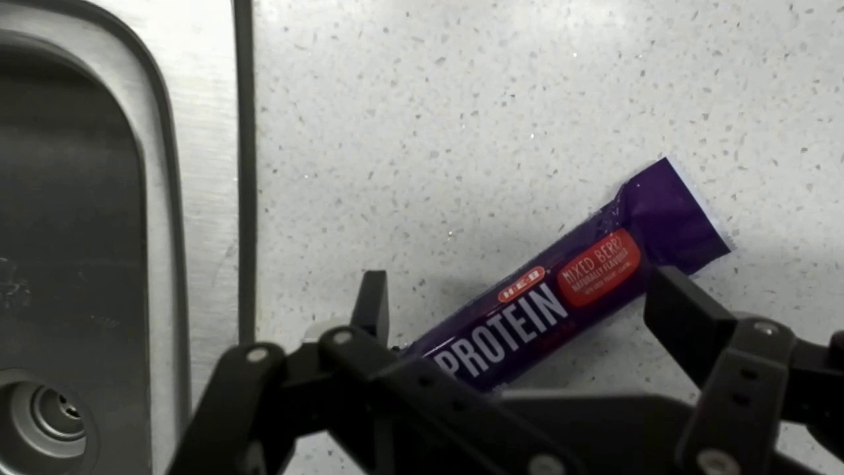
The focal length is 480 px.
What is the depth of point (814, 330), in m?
0.21
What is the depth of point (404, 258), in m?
0.21
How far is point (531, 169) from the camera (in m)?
0.20
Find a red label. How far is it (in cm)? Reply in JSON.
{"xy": [599, 269], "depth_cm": 19.0}
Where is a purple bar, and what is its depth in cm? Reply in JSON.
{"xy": [651, 229], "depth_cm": 18.9}
